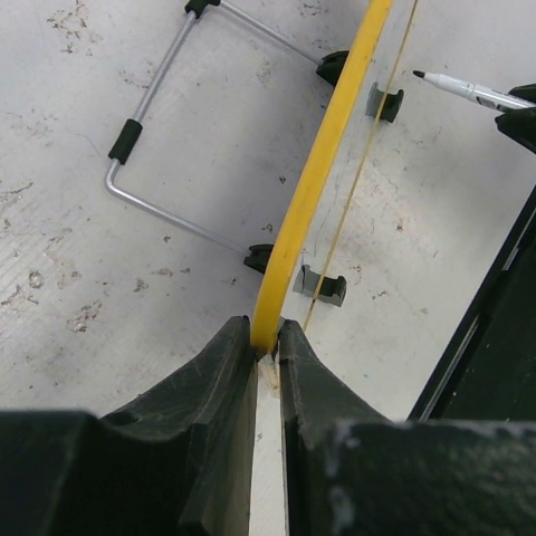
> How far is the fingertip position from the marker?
The Euclidean distance from the gripper fingertips to the marker is 8.4 in.
